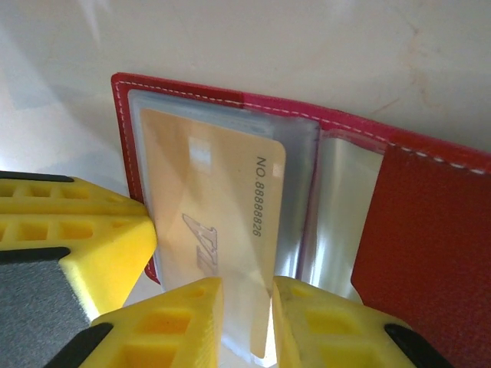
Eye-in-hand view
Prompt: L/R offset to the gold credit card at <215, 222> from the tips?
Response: Left 1 cm

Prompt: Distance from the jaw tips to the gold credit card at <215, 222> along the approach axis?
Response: Approximately 1 cm

